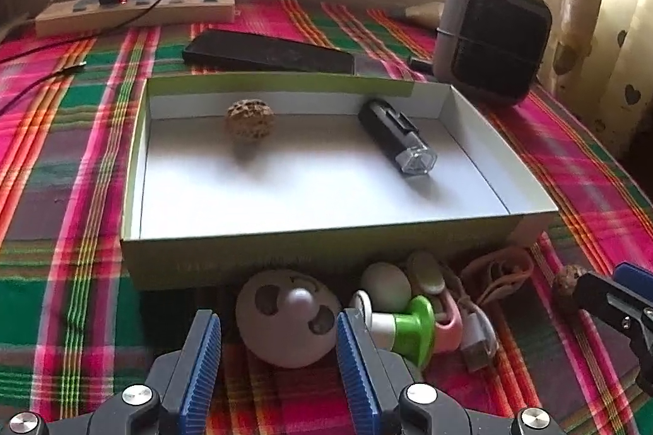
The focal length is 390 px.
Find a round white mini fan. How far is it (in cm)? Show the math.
Location: (286, 326)
Edge pixels: (280, 368), (293, 270)
Apparent size = √((293 - 280)² + (368 - 270)²) = 99 px
Physical size ≈ 4.1 cm
Distance from the camera = focal length × physical size / apparent size = 390 × 4.1 / 99 = 16.2 cm
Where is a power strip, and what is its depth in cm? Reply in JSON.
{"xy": [134, 10], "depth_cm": 38.8}
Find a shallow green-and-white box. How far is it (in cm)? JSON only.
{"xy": [327, 237], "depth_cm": 16.3}
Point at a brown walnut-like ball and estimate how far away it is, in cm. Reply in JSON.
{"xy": [248, 117], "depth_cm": 22.9}
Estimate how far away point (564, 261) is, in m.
0.214
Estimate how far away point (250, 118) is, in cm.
22.9
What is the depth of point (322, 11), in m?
0.505
